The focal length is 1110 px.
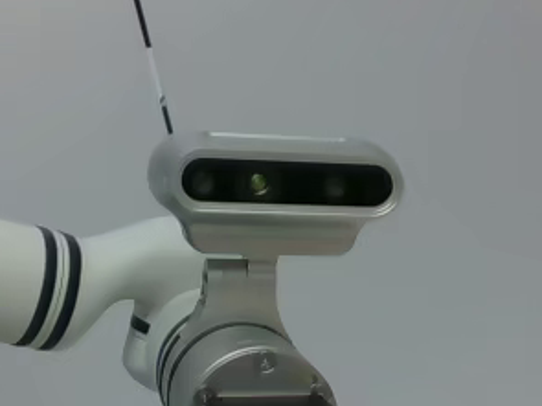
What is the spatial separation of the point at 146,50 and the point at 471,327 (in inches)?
13.22

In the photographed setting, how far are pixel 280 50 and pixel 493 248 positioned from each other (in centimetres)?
23.1

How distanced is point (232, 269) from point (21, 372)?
0.41 meters

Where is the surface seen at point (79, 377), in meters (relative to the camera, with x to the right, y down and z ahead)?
(-0.147, 0.134, 0.847)

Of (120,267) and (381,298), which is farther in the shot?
(381,298)

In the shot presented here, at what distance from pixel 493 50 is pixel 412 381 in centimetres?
26.8

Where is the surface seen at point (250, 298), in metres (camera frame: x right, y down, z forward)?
(-0.009, 0.041, 0.480)

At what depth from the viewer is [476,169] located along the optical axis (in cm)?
88.2

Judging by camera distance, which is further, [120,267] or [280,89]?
[280,89]

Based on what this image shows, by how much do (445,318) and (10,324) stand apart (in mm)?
442

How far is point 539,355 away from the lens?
898 mm

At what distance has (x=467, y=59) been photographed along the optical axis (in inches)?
34.50

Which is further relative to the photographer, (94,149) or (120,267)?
(94,149)

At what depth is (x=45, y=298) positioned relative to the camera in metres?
0.54

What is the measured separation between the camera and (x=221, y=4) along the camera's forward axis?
2.788 feet

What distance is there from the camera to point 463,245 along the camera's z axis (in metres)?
0.88

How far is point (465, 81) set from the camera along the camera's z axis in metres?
0.88

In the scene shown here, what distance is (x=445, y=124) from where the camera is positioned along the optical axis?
87.7 cm

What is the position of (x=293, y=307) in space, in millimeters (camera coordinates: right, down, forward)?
(17, 82, 870)

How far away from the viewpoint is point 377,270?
87.7cm

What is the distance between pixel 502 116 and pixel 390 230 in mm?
125
